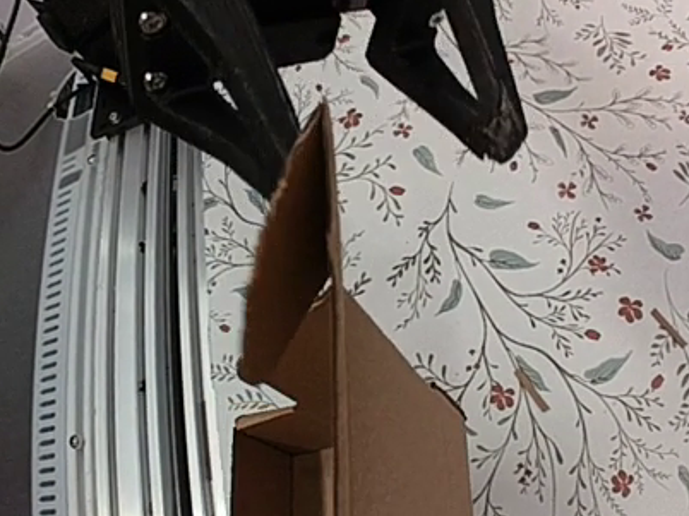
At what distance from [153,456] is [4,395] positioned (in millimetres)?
177

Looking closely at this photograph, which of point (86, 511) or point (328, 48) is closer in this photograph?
point (328, 48)

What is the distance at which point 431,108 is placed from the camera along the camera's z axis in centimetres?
17.2

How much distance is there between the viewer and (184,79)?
157 mm

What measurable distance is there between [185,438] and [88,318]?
0.473 ft

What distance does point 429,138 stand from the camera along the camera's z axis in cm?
42.7

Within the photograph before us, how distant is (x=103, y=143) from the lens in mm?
542

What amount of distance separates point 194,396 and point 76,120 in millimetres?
360

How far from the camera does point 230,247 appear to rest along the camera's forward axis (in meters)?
0.437

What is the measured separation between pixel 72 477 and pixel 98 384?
7.5 cm

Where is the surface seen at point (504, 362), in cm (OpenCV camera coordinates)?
(9.6, 6.2, 33.8)

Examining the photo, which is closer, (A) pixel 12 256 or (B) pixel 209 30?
(B) pixel 209 30

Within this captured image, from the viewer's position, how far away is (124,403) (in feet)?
1.323

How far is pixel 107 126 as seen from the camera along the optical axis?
1.773ft

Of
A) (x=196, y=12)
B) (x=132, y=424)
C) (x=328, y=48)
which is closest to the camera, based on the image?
(x=196, y=12)

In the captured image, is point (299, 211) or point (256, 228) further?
point (256, 228)

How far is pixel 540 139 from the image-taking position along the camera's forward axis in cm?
39.8

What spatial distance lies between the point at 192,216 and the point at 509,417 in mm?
288

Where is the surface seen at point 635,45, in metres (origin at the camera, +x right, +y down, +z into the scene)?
(0.234, -0.171, 0.411)

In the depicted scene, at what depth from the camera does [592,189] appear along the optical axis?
370mm

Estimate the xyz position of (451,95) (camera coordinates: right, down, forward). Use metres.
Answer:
(0.031, -0.047, 0.163)

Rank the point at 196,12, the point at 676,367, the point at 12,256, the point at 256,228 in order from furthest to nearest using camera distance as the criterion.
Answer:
the point at 12,256
the point at 256,228
the point at 676,367
the point at 196,12

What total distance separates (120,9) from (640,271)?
32.2 centimetres
